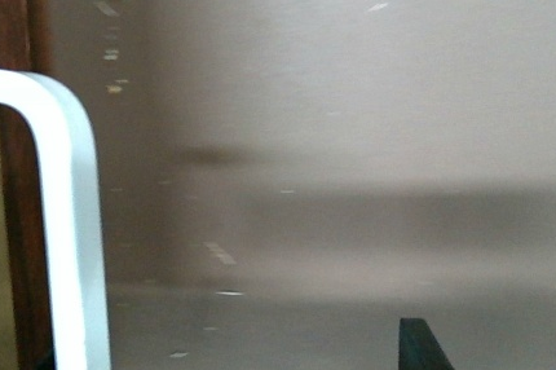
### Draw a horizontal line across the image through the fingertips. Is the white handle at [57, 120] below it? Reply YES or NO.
NO.

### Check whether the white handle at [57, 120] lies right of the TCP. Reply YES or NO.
NO.

